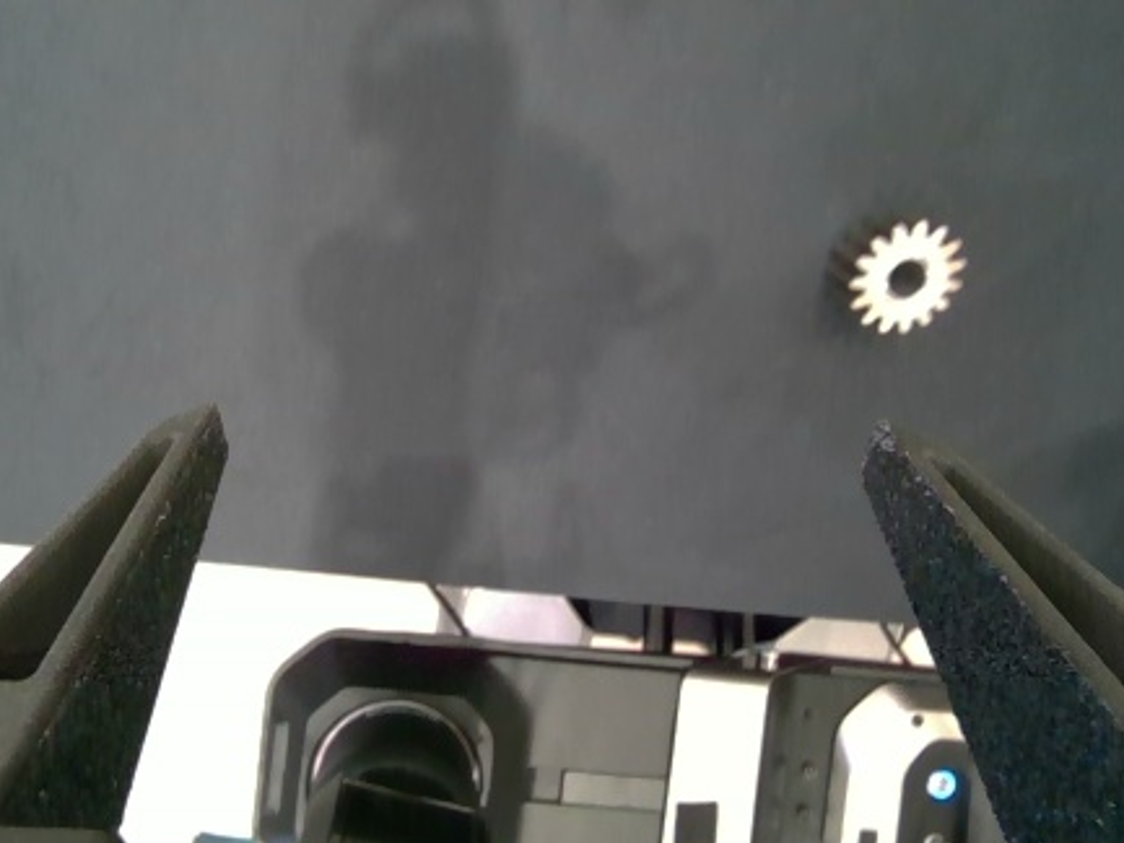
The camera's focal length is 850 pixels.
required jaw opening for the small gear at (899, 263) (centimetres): 4.3
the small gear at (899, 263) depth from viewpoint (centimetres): 32.1
